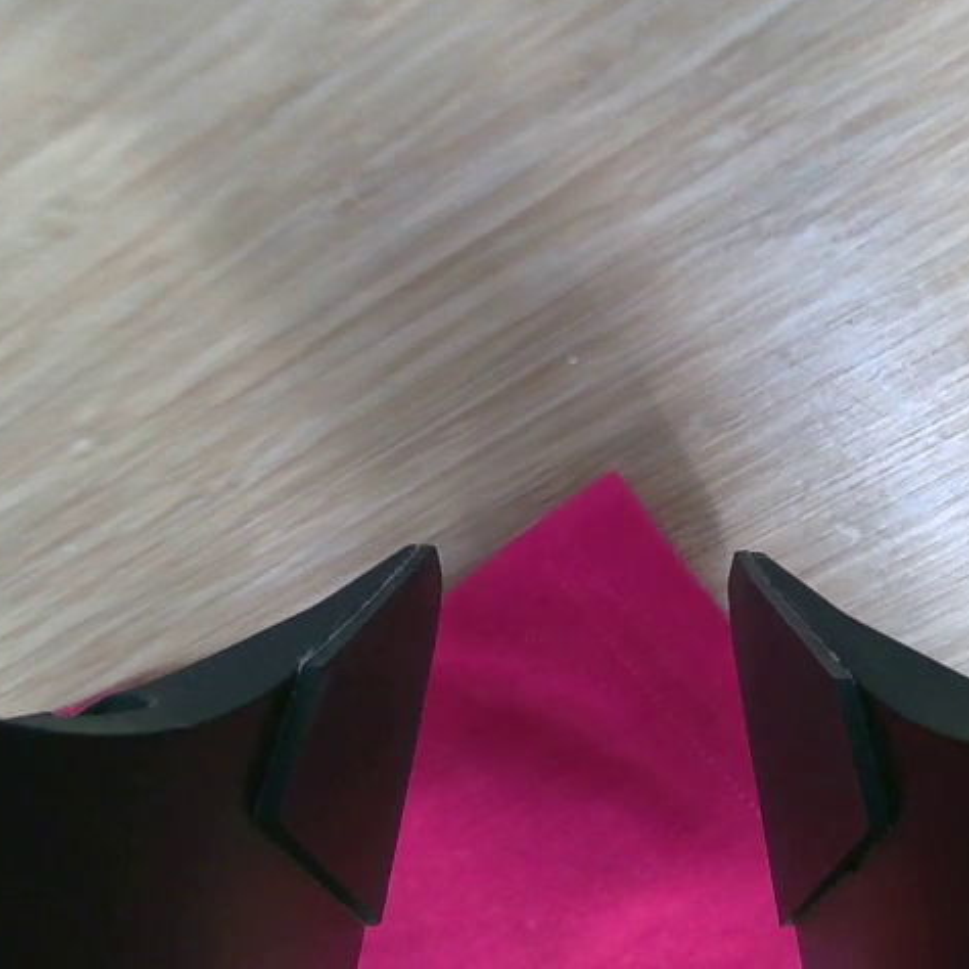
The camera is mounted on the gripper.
Q1. What about the red cloth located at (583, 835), within 85 millimetres of the jaw tips? Return a boolean.
A1. true

